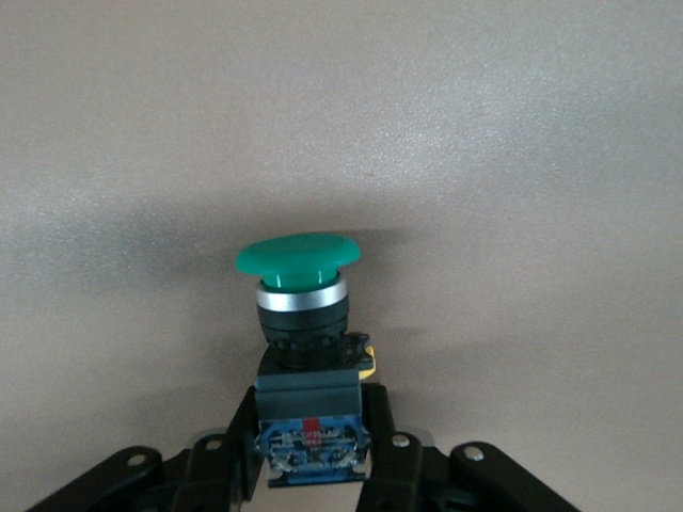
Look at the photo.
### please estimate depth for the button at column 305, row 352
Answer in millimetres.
Roughly 128mm

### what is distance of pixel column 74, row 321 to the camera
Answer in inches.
Roughly 6.1in

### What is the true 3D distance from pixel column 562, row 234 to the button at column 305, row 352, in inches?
Roughly 3.9in

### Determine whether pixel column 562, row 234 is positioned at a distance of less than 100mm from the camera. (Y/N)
N

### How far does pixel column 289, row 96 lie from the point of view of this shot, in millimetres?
Roughly 140mm

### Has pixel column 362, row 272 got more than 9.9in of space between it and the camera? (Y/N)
N

